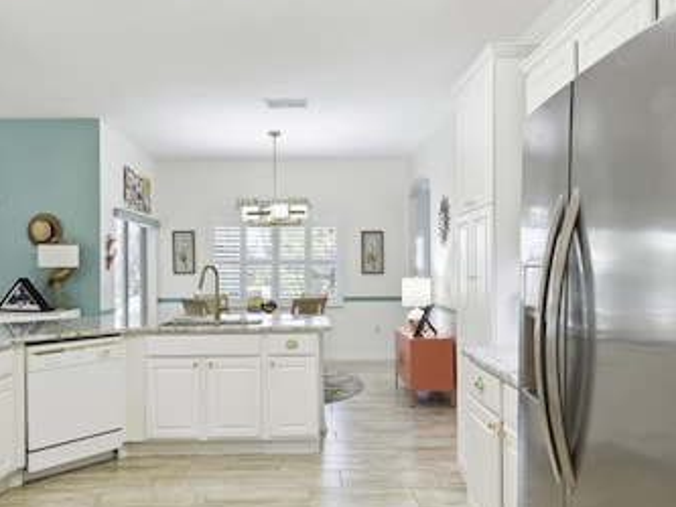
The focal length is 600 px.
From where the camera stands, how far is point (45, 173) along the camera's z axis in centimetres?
573

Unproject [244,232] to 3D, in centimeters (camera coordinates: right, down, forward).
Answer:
(-133, -29, 844)

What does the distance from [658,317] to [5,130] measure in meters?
6.13

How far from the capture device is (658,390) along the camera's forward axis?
105 cm

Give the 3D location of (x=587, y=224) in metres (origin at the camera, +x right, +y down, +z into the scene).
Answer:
(0.53, -0.06, 1.31)

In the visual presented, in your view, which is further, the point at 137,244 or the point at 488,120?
the point at 137,244

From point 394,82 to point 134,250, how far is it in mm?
4274

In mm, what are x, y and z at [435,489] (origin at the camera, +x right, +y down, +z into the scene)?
(562, 1376, 3468)

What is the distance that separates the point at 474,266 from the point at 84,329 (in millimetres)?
2560

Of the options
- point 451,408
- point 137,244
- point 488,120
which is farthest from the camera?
point 137,244

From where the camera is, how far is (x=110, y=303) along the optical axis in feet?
19.7

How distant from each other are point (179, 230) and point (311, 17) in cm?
539

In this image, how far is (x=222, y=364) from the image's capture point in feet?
13.4

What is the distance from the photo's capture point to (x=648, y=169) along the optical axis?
1.09 meters

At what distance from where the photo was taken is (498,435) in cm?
248

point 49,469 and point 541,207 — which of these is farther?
point 49,469

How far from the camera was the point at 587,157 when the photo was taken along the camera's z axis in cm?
133

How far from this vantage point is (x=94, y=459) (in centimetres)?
390

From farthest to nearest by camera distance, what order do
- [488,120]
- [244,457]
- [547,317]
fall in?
[244,457] > [488,120] > [547,317]

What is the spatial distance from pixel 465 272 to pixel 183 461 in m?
2.24

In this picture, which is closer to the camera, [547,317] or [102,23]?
[547,317]

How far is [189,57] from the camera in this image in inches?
163

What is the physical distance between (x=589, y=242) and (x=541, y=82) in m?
1.83
